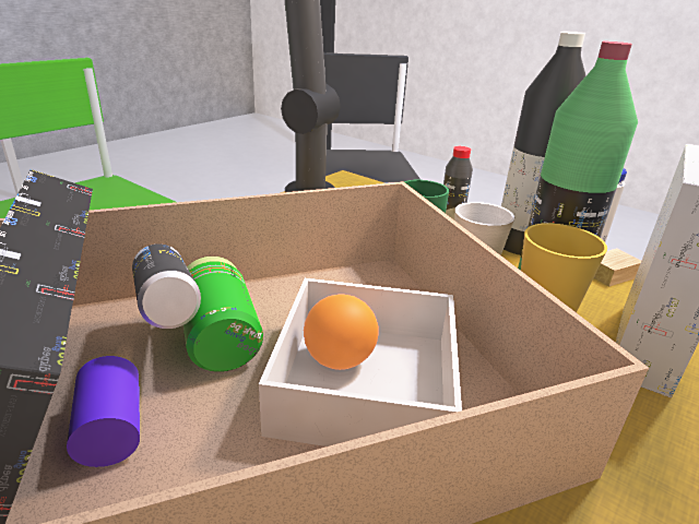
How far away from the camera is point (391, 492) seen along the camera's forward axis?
1.054 feet

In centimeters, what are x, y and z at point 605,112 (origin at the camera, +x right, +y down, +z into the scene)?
(27.7, -16.2, 54.4)

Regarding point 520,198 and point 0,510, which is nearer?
point 0,510

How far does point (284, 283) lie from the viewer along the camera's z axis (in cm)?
66.2

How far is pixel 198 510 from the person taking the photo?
0.867 ft

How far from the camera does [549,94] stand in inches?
26.17

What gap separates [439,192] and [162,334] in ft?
1.401

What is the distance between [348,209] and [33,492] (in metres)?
0.451

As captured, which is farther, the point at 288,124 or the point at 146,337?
the point at 288,124

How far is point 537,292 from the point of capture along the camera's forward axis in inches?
17.85

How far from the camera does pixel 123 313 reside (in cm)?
58.5

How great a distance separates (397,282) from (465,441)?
0.366m

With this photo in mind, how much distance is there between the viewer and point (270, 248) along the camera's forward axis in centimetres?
65.4

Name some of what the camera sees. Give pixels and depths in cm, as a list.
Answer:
- box (689, 260): 45.2 cm
- bottle (588, 146): 55.9 cm
- bin (391, 370): 51.7 cm

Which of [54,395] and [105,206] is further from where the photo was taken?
[105,206]

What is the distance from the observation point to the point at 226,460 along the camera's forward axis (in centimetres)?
41.4

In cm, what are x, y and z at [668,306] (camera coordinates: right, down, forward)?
(30.3, 4.2, 47.7)
